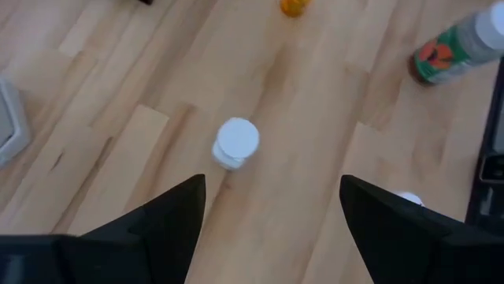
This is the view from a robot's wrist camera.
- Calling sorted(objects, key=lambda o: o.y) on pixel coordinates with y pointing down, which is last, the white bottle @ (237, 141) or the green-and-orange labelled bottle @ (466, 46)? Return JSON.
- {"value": "the white bottle"}
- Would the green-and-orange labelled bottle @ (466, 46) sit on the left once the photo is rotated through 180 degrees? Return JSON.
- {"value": "yes"}
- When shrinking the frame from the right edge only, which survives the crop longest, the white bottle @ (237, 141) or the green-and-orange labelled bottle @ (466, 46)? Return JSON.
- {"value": "the white bottle"}
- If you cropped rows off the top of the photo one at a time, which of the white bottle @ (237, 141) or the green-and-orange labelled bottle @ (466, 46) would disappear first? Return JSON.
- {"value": "the green-and-orange labelled bottle"}
